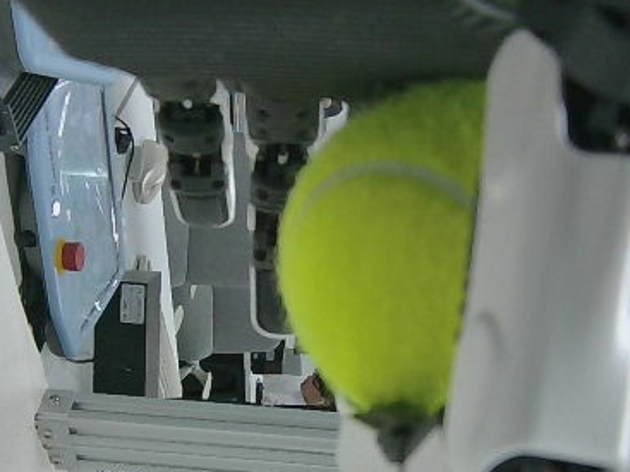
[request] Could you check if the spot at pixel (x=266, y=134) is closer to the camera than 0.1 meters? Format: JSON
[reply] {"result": false}
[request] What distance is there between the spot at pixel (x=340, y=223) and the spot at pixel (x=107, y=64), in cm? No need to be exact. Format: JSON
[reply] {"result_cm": 4}
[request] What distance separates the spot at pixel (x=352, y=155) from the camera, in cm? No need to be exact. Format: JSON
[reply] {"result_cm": 11}
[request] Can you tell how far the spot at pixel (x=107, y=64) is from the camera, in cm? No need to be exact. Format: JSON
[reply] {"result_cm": 11}
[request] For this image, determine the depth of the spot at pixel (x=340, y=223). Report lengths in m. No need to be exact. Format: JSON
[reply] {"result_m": 0.11}
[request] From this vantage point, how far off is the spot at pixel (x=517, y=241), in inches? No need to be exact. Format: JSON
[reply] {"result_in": 3}
